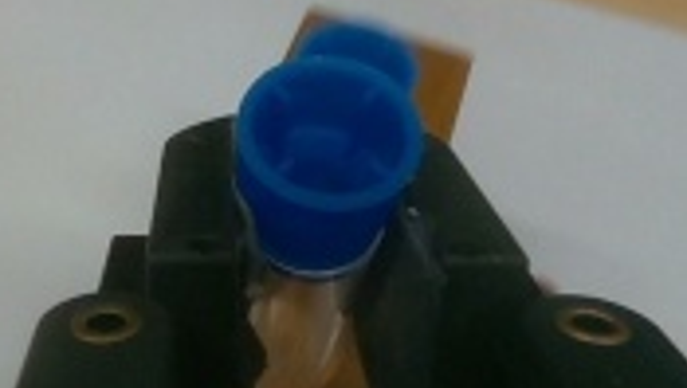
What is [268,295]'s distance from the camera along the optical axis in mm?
90

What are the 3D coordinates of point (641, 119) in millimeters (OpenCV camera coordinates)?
(97, -25, 300)

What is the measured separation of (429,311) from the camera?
0.078m

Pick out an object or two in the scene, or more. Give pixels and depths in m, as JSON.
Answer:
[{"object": "blue-capped tube", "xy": [327, 150], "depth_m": 0.085}]

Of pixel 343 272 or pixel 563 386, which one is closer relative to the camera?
pixel 563 386

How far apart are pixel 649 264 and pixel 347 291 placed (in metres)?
0.190

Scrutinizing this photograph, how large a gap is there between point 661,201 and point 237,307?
0.227 meters

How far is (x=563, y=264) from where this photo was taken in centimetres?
25.5

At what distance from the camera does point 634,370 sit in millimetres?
68

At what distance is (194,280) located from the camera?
7.4cm

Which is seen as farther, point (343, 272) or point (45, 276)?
point (45, 276)

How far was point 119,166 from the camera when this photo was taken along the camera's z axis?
24.9 cm

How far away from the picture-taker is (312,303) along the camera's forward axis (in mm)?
91

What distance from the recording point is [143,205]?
0.241m

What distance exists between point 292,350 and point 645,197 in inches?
8.11

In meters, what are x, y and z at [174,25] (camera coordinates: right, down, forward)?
(-0.059, -0.059, 0.291)

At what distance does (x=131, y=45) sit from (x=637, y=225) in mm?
169

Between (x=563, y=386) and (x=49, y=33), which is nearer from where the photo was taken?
(x=563, y=386)
